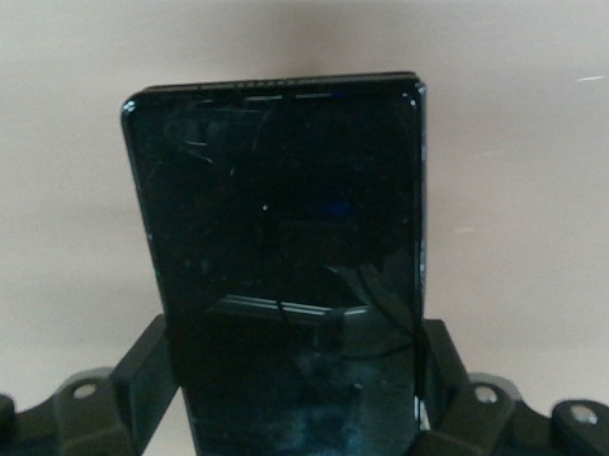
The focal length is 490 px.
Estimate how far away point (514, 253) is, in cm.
26.2
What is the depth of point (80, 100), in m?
0.231
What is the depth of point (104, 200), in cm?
24.9
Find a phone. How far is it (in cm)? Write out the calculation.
Location: (281, 186)
Opposite edges: (154, 265), (424, 265)
Size in pixels = 424 - 154 = 270 px
Real size: about 7.0 cm
Distance from the camera = focal length * real size / size in pixels = 490 * 7.0 / 270 = 12.7 cm
